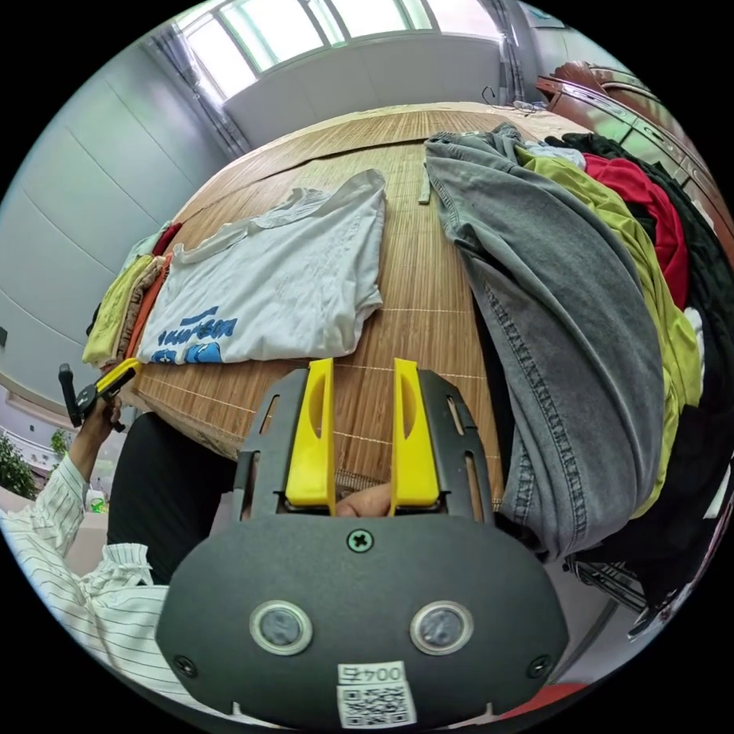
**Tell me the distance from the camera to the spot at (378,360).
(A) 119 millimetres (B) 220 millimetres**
B

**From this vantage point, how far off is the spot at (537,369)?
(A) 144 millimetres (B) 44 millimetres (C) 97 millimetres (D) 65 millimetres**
A

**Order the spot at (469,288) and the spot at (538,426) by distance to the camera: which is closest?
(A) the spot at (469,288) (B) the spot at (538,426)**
B

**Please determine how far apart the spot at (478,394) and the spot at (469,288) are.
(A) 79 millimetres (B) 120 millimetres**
B

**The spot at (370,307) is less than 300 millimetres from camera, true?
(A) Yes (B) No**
A

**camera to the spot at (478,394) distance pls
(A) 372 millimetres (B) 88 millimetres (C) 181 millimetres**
C

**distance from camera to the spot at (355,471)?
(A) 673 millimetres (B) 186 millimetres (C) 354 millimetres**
B

